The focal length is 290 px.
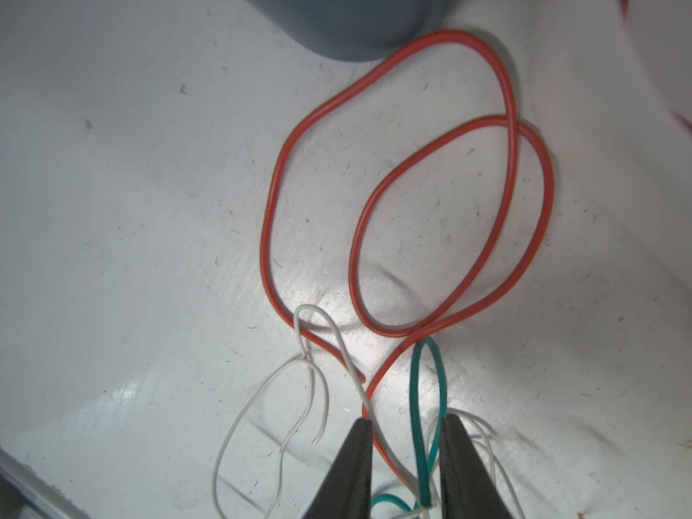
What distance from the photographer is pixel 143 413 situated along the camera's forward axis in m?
0.163

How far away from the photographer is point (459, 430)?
74 millimetres

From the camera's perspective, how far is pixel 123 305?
0.519ft

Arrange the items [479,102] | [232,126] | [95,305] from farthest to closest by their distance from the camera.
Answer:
[95,305]
[232,126]
[479,102]

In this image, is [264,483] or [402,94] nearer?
[402,94]

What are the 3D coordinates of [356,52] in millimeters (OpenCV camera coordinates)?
(5, -65, 100)

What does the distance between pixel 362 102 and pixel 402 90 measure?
0.050ft

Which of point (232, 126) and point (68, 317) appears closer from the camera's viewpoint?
point (232, 126)

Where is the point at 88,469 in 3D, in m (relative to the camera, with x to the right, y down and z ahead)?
(-0.136, 0.106, 0.179)

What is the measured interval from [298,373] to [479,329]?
80mm

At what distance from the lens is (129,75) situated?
0.141 meters

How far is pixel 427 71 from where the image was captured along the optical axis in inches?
4.06

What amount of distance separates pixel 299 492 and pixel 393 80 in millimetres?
173

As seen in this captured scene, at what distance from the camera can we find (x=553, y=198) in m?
0.091

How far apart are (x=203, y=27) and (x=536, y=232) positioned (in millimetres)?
148

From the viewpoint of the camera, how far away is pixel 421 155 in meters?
0.103

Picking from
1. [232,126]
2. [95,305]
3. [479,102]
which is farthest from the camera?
[95,305]

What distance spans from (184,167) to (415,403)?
0.135 meters

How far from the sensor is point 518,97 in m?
0.091

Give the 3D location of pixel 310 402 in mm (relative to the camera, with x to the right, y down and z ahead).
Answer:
(-15, 60, 132)

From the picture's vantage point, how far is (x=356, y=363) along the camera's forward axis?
0.406 ft

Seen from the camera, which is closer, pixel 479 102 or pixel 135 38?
pixel 479 102

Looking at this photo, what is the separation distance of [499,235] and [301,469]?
0.132m
